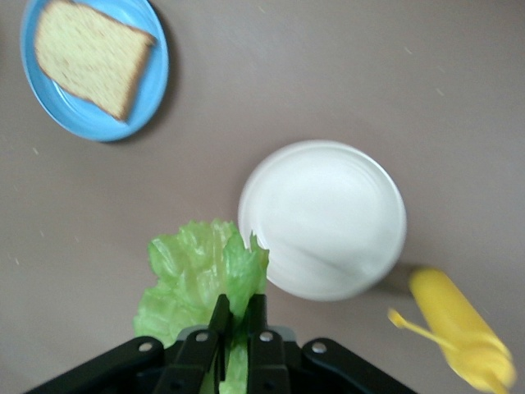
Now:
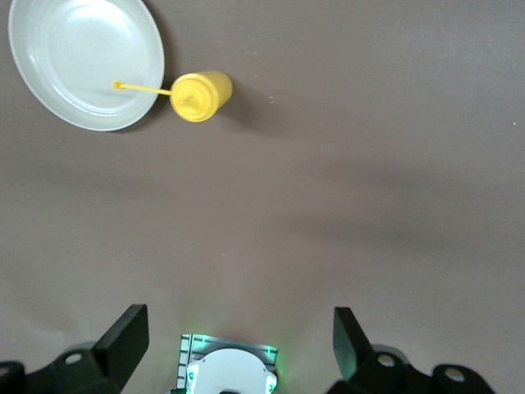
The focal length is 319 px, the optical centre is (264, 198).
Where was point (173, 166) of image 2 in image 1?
[333, 319]
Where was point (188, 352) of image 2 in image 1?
out of view
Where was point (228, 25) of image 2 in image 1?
[455, 214]
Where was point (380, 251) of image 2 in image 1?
out of view
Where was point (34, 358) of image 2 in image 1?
out of view
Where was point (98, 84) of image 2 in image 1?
[293, 226]
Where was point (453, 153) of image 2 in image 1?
out of view
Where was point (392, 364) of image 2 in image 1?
on the gripper
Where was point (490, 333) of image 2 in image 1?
out of view
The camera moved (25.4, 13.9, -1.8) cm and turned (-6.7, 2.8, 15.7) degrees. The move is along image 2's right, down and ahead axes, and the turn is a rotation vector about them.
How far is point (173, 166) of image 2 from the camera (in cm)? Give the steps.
Match in image 1: (333, 319)
Lens distortion: small
Corrected for the turn = (333, 319) rotated by (6.7, -2.8, -15.7) degrees = (339, 258)
Disparity in x = 339 − 173 = 166 px
Pixels from centre = 339 − 264 = 75 px
Depth = (focal length × move right − pixels from centre × move ahead) / disparity = (319 × 25.4 − 75 × (-1.8)) / 166 = (8102.6 − (-135)) / 166 = 8237.6 / 166 = 49.6 cm
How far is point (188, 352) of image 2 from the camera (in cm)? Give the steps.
Match in image 1: out of view, so can't triangulate
Depth ≈ 64.9 cm
